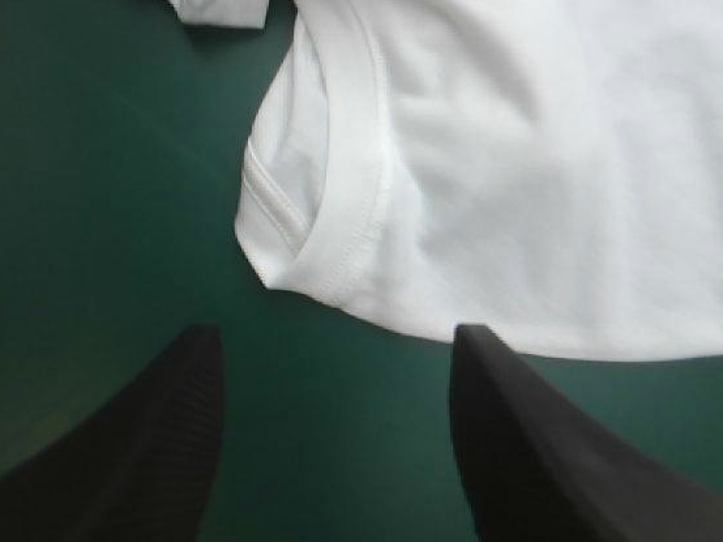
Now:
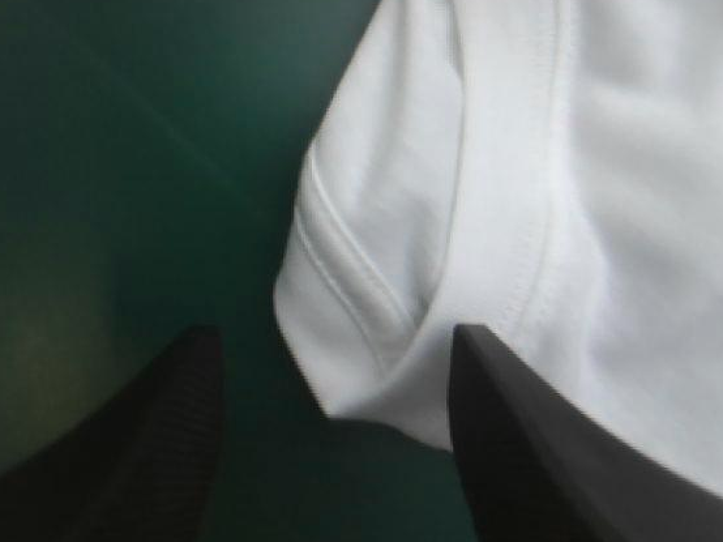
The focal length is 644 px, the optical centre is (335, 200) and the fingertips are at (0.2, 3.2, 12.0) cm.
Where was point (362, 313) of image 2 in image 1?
[280, 222]
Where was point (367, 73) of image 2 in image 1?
[275, 97]
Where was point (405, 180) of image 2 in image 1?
[297, 147]
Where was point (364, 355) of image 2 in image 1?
[283, 248]
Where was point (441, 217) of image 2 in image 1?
[319, 166]
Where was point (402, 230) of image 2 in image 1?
[298, 174]
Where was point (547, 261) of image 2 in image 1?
[381, 188]
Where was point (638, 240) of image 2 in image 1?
[432, 174]
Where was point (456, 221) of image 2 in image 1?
[328, 168]
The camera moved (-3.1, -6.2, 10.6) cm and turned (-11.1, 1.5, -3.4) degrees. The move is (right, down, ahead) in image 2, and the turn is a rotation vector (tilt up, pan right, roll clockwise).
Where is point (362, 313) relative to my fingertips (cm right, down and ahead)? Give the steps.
Same point in image 1: (280, 222)
Lens distortion: small
With the camera's turn undone = (280, 222) rotated by (11.1, -1.5, 3.4) degrees = (265, 92)
Parallax in y = 92 - 313 = -221 px
Pixels from centre = 92 - 200 = -108 px
Depth = (focal length * move down - pixels from centre * move ahead) / parallax = (644 * (-6.2) - (-108) * 10.6) / (-221) = (-3992.8 - (-1144.8)) / (-221) = -2848 / (-221) = 12.9 cm
Right of the camera = (x - centre x) * depth / focal length = (362 - 335) * 12.9 / 644 = 0.5 cm
Down from the camera = (y - centre y) * depth / focal length = (313 - 200) * 12.9 / 644 = 2.3 cm
Offset = (right, down, depth) - fingertips = (0.5, 2.3, 12.9) - (0.2, 3.2, 12.0) = (0.3, -0.9, 0.9) cm
Would closing now pinch that exact spot? maybe
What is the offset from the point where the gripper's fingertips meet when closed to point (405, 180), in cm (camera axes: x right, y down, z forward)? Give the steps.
Same point in image 1: (297, 147)
Lens distortion: small
With the camera's turn undone = (297, 147) rotated by (11.1, -1.5, 3.4) degrees = (285, 15)
Parallax in y = 15 - 180 = -165 px
Pixels from centre = 15 - 200 = -185 px
Depth = (focal length * move down - pixels from centre * move ahead) / parallax = (644 * (-6.2) - (-185) * 10.6) / (-165) = (-3992.8 - (-1961)) / (-165) = -2031.8 / (-165) = 12.3 cm
Right of the camera = (x - centre x) * depth / focal length = (405 - 335) * 12.3 / 644 = 1.3 cm
Down from the camera = (y - centre y) * depth / focal length = (180 - 200) * 12.3 / 644 = -0.4 cm
Offset = (right, down, depth) - fingertips = (1.3, -0.4, 12.3) - (0.2, 3.2, 12.0) = (1.1, -3.6, 0.3) cm
Would closing now pinch that exact spot? no
